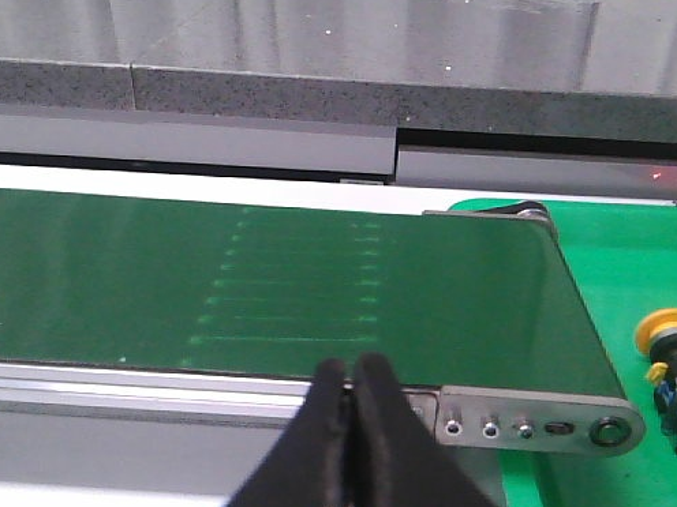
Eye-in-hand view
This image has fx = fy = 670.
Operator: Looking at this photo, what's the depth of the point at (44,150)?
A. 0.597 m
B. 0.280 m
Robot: A
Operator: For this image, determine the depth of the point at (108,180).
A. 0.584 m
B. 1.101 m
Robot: A
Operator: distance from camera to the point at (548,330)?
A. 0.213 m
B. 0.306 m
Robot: B
